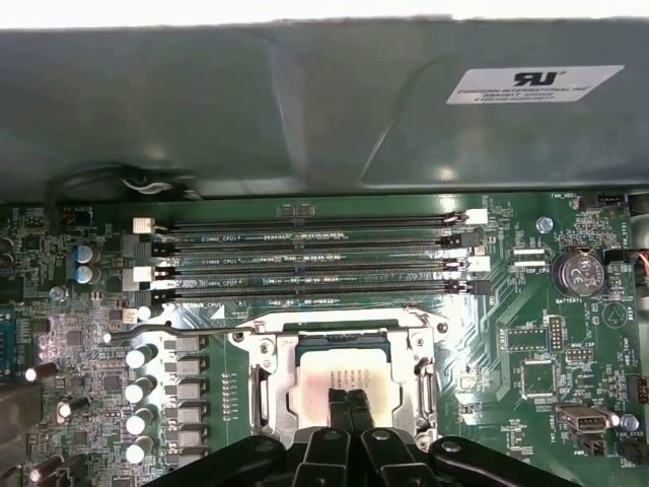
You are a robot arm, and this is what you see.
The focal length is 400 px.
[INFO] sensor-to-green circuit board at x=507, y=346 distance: 19 centimetres
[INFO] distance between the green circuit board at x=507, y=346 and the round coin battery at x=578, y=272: 5 centimetres
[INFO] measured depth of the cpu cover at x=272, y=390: 18 centimetres
